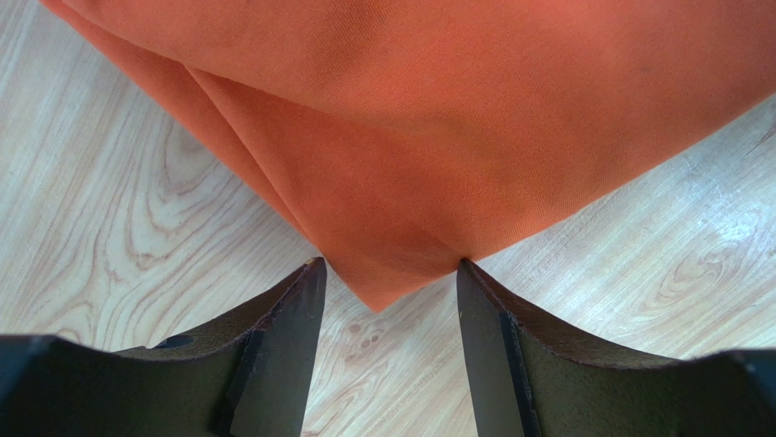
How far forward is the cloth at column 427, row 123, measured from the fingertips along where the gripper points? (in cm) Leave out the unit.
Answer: 3.2
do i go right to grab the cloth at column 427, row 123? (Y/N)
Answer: Y.
